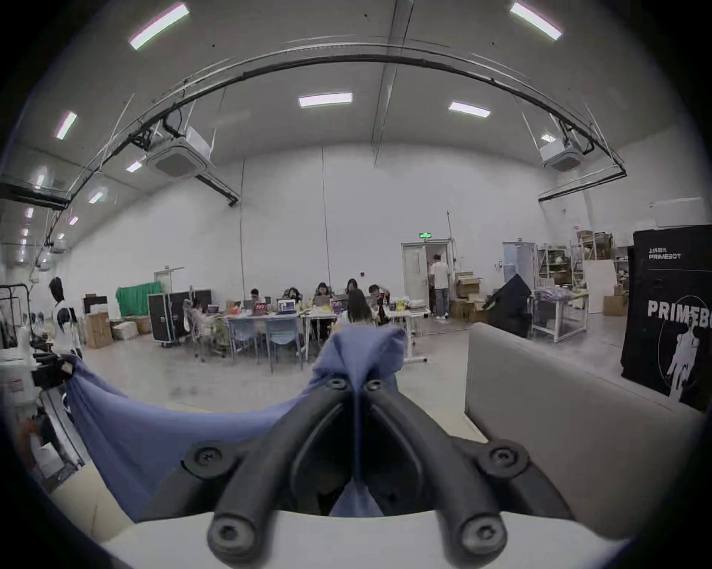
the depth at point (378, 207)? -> Maybe 5.91 metres.
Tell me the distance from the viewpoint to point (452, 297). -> 6.15 metres.
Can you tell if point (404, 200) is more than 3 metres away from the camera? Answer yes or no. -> yes
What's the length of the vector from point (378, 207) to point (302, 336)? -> They're about 4.27 metres apart.
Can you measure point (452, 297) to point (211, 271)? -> My estimate is 7.70 metres.
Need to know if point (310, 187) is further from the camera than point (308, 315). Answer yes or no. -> yes
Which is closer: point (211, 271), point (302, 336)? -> Point (302, 336) is nearer the lens.
